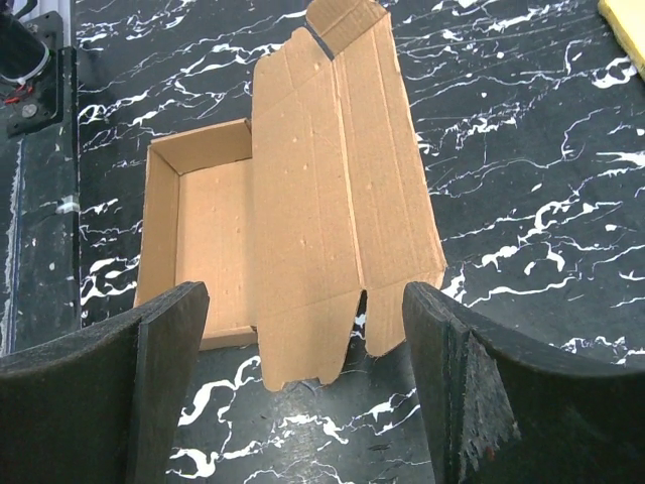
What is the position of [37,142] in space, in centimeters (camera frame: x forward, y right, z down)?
(45.9, -33.4, -12.1)

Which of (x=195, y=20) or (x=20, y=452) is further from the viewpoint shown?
(x=195, y=20)

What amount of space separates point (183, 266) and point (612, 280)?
1.113 feet

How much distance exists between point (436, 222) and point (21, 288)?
0.399 meters

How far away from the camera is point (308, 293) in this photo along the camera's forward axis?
0.242 meters

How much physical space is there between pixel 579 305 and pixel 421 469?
0.159m

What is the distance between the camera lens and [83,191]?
16.29 inches

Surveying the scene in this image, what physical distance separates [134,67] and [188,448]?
0.424 m

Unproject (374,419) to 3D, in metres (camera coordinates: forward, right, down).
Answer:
(0.279, 0.036, 0.123)

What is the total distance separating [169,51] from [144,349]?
46.7 cm

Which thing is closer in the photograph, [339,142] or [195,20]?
[339,142]

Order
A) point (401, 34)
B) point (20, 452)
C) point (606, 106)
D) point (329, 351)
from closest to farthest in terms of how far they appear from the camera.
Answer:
point (20, 452), point (329, 351), point (606, 106), point (401, 34)

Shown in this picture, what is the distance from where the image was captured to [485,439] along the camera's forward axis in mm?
80

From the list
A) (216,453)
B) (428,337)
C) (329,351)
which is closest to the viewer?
(428,337)

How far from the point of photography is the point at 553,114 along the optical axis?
337 millimetres

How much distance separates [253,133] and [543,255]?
0.246 m

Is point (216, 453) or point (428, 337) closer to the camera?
point (428, 337)

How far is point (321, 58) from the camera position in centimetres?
28.7

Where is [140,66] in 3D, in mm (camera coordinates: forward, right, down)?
(468, -218, -214)

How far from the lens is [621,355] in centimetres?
26.3

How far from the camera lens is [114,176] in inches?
16.23

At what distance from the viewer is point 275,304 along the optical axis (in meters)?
0.258

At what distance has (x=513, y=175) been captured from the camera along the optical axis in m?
0.324
